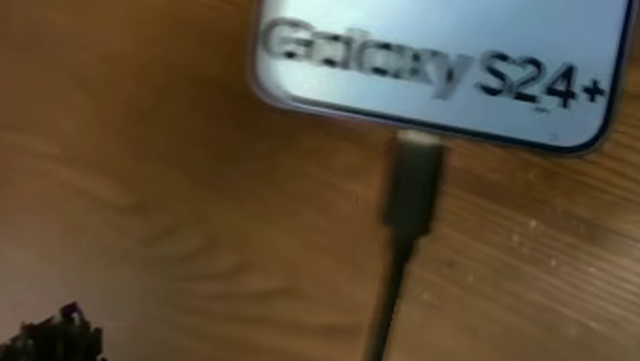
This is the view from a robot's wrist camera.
The spot at pixel 220,228 is how far from the camera? No need to be exact. Use a full sentence.
The distance between the lens and the spot at pixel 220,228 is 37 centimeters.
Depth-wise, how much farther is the spot at pixel 228,27 than the spot at pixel 314,149? No need to be exact. Use a full sentence.
The spot at pixel 228,27 sits deeper in the scene than the spot at pixel 314,149, by 6 centimeters.
dist the spot at pixel 147,320 to the spot at pixel 323,350? No need to be exact. Use a full sentence.
The real-world distance between the spot at pixel 147,320 and the spot at pixel 323,350 is approximately 13 centimeters.
If you measured straight from the spot at pixel 109,76 to the spot at pixel 228,27 with a ruler, what would you get? No need to be exact. Use a full sentence.
As the crow flies, the spot at pixel 109,76 to the spot at pixel 228,27 is 11 centimeters.
